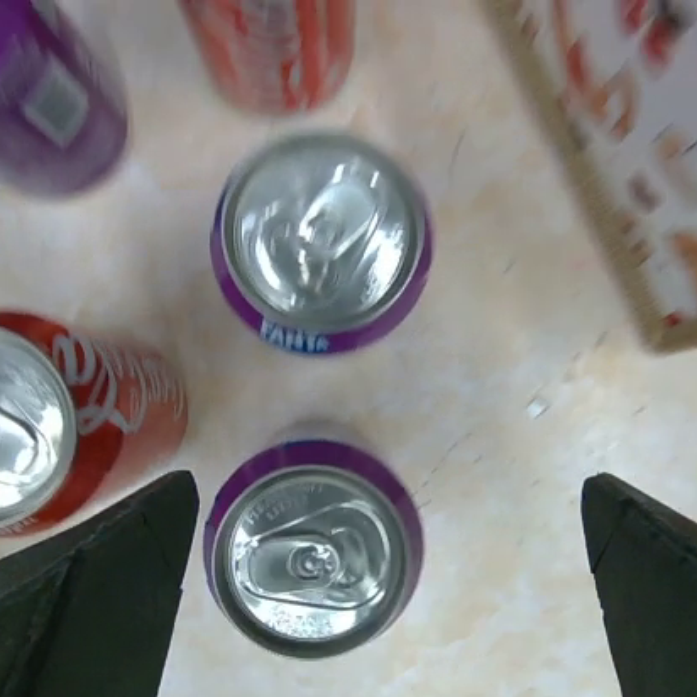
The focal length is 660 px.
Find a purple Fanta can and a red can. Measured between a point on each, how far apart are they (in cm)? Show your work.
Purple Fanta can: at (323, 237), depth ≈ 17.8 cm
Red can: at (7, 425), depth ≈ 17.1 cm
Difference across the image ≈ 9.6 cm
Depth difference = 17.8 - 17.1 = 0.7 cm
Total distance = √(difference across the image² + depth difference²) = √(9.6² + 0.7²) = 9.6 cm
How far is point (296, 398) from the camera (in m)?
0.29
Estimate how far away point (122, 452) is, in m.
0.20
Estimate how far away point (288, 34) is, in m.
0.21
